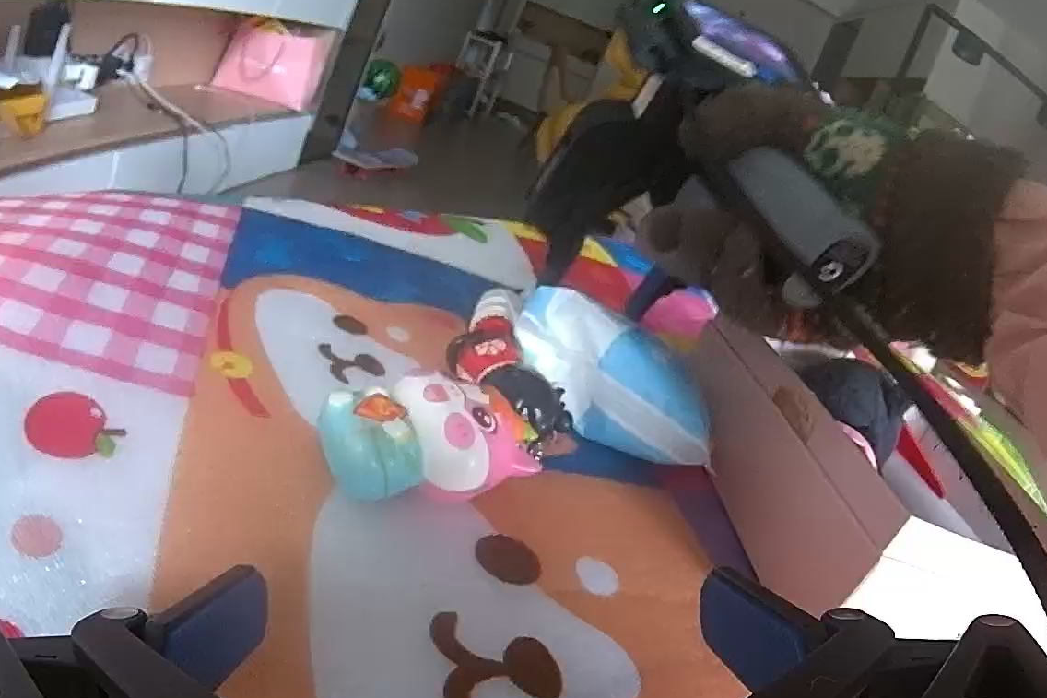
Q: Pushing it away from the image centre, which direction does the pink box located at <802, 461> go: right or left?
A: Right.
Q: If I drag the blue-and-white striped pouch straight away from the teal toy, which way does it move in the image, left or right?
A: Right.
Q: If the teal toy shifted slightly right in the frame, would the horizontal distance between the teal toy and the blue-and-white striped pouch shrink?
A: Yes.
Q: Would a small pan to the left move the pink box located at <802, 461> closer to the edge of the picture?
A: Yes.
